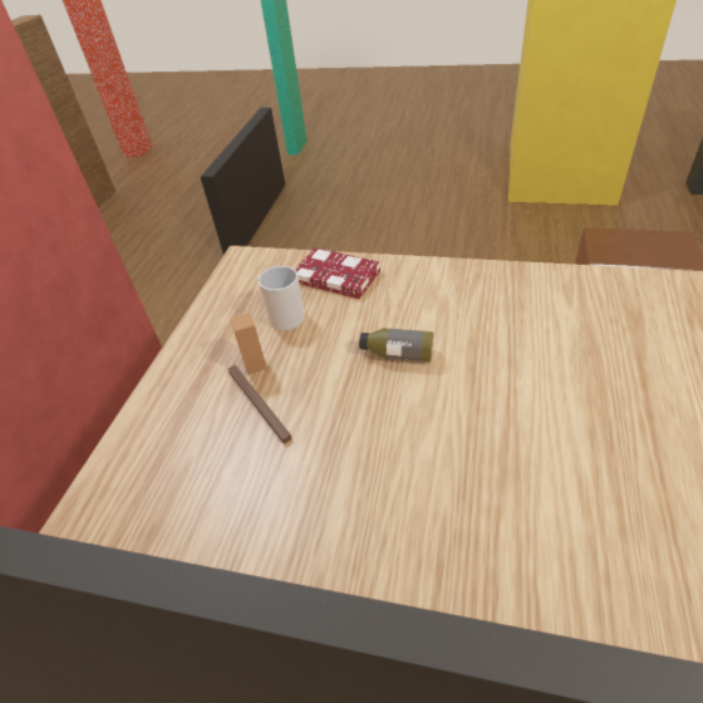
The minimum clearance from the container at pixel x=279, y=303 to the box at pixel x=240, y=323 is 7.0 centimeters.
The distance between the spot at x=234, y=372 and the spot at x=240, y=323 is 9.7 centimeters.
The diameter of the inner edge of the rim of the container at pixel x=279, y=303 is 6.7 centimeters.
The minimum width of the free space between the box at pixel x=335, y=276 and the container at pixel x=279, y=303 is 6.5 centimeters.
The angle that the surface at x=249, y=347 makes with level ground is 90°.
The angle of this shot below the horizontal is 44°.
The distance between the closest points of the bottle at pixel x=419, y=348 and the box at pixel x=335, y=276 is 13.0 centimeters.
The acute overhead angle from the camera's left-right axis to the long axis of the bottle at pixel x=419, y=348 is 12°.
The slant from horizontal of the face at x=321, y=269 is 0°.
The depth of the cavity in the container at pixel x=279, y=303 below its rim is 9.3 centimeters.
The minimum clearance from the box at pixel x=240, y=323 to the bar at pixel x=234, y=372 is 0.8 centimeters.
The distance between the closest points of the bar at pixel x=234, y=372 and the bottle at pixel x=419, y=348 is 18.3 centimeters.
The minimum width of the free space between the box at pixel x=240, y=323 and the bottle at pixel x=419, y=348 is 16.2 centimeters.
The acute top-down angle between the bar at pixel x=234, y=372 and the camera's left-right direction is 55°.
